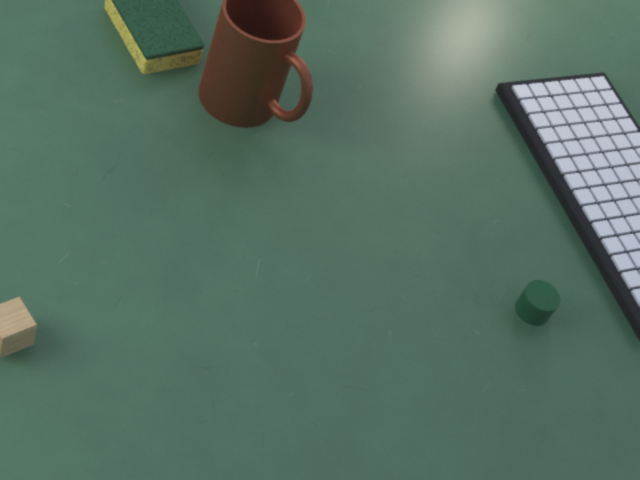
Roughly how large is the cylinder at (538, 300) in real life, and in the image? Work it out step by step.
True size ~ 3.9 cm
Endpoints: (524, 321), (550, 284)
Size in pixels = sqrt((550 - 524)**2 + (321 - 284)**2) = 45 px
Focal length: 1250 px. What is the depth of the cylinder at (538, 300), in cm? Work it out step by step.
Depth = focal length * true size / size in pixels = 1250 * 3.9 / 45 = 108.3 cm
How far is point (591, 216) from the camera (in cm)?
115.3
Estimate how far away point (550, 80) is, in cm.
125.8
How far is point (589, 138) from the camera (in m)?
1.221
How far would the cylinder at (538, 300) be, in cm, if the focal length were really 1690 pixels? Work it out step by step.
Depth = focal length * true size / size in pixels = 1690 * 3.9 / 45 = 146.5 cm
